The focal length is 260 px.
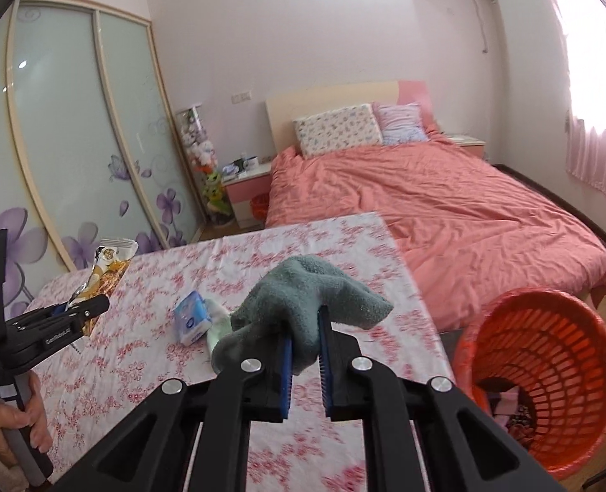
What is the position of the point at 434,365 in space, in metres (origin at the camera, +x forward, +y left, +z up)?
(0.220, -0.134, -0.122)

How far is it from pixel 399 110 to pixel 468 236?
161.4 cm

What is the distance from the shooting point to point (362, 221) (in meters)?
0.491

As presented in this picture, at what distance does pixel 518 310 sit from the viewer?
26.8cm

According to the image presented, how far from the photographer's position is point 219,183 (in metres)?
2.152

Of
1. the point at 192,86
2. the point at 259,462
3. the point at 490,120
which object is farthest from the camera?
the point at 490,120

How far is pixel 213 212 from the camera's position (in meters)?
2.304

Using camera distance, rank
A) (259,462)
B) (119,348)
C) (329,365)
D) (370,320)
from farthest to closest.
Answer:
(119,348)
(259,462)
(370,320)
(329,365)

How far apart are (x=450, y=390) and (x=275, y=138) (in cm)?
223.5

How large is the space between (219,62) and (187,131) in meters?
0.680

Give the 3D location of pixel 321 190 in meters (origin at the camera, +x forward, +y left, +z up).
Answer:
(1.334, -0.097, 0.291)

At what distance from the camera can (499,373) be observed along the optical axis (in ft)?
1.093

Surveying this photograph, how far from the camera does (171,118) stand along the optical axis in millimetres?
1928

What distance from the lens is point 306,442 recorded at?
183mm

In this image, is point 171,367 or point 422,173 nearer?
point 171,367

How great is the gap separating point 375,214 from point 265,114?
6.354ft

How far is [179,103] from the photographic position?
6.234 feet

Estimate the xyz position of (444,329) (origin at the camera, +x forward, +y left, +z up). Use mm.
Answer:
(532, -340, -199)

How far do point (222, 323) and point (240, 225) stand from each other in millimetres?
1940

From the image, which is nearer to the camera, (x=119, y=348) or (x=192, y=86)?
(x=119, y=348)

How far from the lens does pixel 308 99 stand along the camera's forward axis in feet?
6.301

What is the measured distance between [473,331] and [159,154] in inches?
86.86
